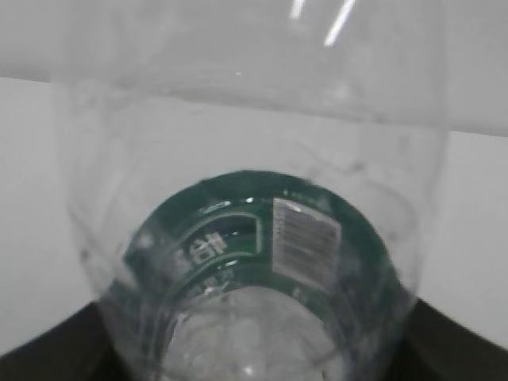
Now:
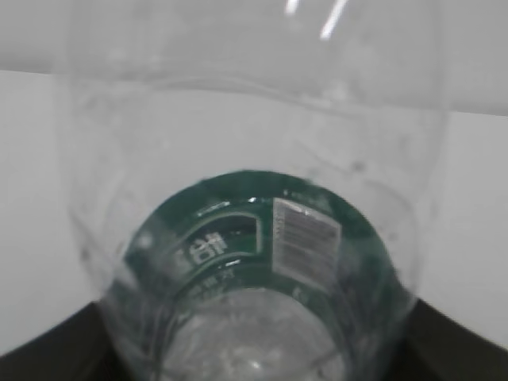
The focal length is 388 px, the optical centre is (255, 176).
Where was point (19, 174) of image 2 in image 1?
[11, 179]
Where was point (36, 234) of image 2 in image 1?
[28, 238]
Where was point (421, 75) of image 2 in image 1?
[393, 92]
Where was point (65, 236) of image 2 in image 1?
[56, 240]
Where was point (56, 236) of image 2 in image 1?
[47, 241]
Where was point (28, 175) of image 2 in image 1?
[20, 181]
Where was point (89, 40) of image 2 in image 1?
[79, 49]
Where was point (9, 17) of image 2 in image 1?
[1, 23]
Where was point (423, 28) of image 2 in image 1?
[395, 50]
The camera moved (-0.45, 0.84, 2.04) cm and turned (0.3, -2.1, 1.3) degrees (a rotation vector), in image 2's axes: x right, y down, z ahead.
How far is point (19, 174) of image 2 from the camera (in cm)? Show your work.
In image 1: (11, 179)
Lens distortion: small
Corrected for the turn = (11, 179) rotated by (-0.3, 2.1, -1.3) degrees = (31, 186)
Disparity in x = 31 − 19 = 12 px
Pixels from centre = 31 − 255 = -224 px
Depth = (focal length × move right − pixels from centre × move ahead) / disparity = (388 × (-0.45) − (-224) × 2.04) / 12 = (-174.6 − (-456.96)) / 12 = 282.36 / 12 = 23.5 cm
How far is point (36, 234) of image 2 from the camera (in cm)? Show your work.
In image 1: (28, 238)
Lens distortion: small
Corrected for the turn = (28, 238) rotated by (-0.3, 2.1, -1.3) degrees = (48, 244)
Disparity in x = 48 − 36 = 12 px
Pixels from centre = 48 − 255 = -207 px
Depth = (focal length × move right − pixels from centre × move ahead) / disparity = (388 × (-0.45) − (-207) × 2.04) / 12 = (-174.6 − (-422.28)) / 12 = 247.68 / 12 = 20.6 cm
